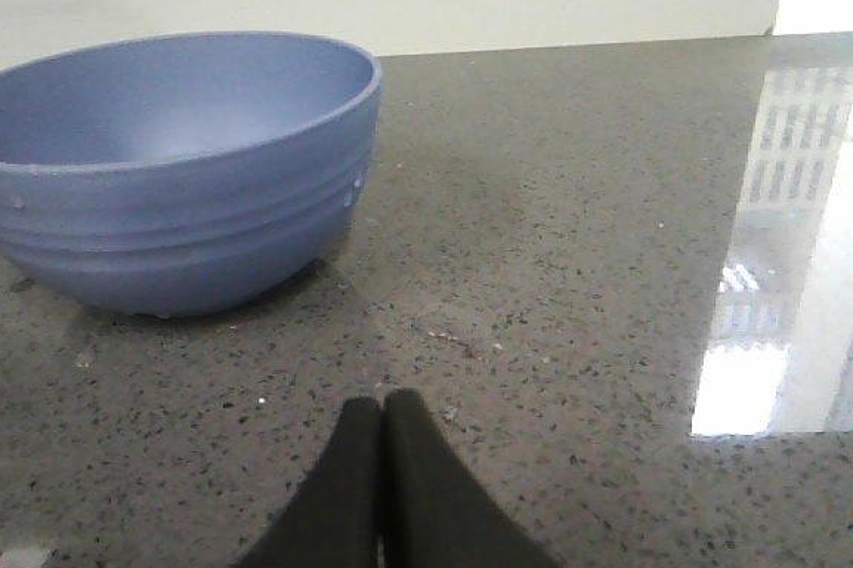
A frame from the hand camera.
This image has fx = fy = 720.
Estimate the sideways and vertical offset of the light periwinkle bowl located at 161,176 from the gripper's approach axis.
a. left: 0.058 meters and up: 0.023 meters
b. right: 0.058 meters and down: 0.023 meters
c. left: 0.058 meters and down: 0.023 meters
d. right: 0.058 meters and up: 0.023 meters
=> a.
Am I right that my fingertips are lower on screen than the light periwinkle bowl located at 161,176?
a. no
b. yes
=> b.
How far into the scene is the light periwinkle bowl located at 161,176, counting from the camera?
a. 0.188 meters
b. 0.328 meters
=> a.
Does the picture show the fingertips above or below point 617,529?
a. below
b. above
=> b.
